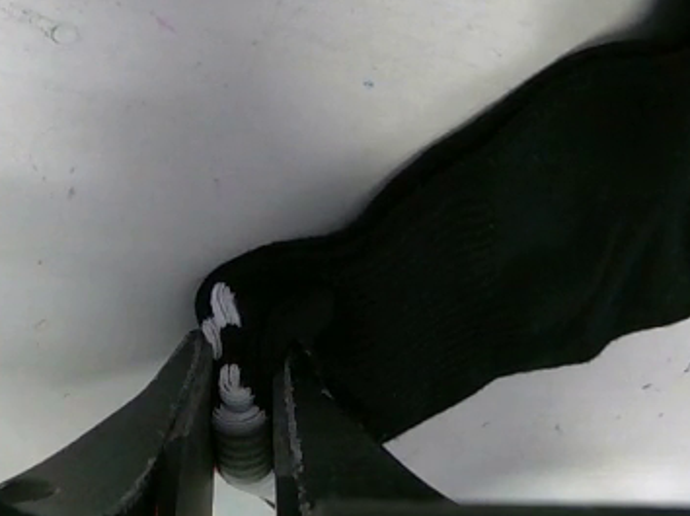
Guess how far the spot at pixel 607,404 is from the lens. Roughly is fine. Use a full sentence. The distance between the camera and the spot at pixel 607,404 comes out to 24 centimeters.
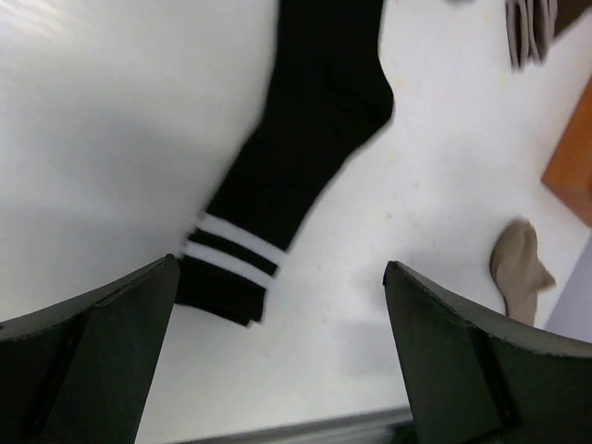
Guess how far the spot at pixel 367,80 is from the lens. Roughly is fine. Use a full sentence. The distance between the camera and the spot at pixel 367,80 comes out to 25 centimeters.
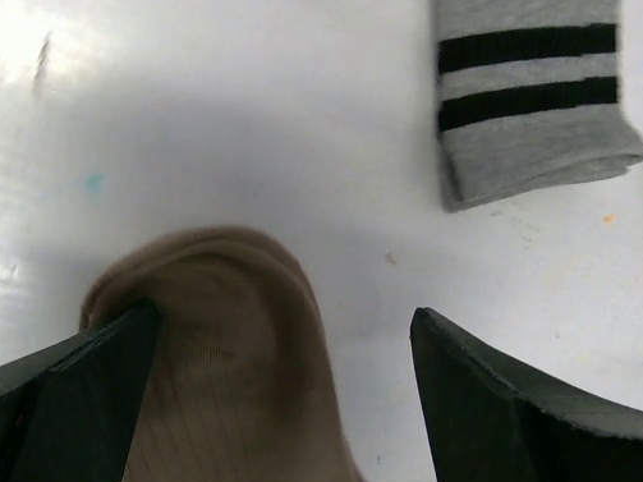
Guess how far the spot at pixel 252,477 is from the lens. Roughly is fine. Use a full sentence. The distance between the camera and the spot at pixel 252,477 comes out to 18 centimeters.
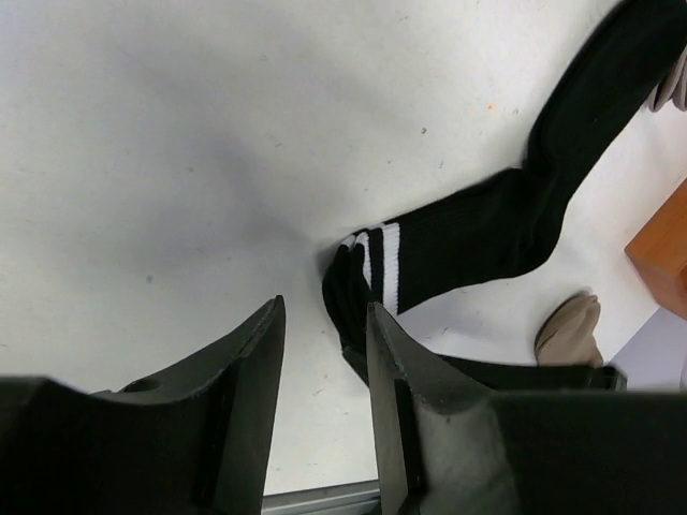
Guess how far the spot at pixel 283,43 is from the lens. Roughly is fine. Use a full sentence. The distance between the camera and the spot at pixel 283,43 comes out to 15 centimeters.
